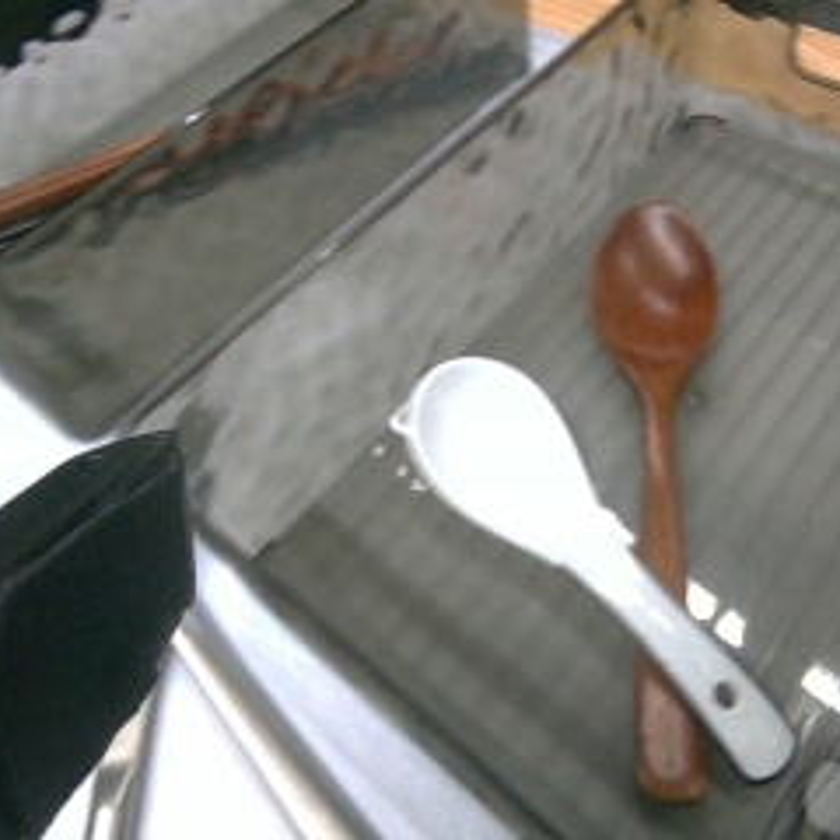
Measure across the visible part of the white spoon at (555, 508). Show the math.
Physical span ≈ 13.2 cm
Edge pixels: (426, 378), (792, 745)
Apparent span = √((792 - 426)² + (745 - 378)²) = 518 px
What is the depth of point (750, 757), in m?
0.173
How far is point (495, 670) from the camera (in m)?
0.201
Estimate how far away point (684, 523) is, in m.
0.217
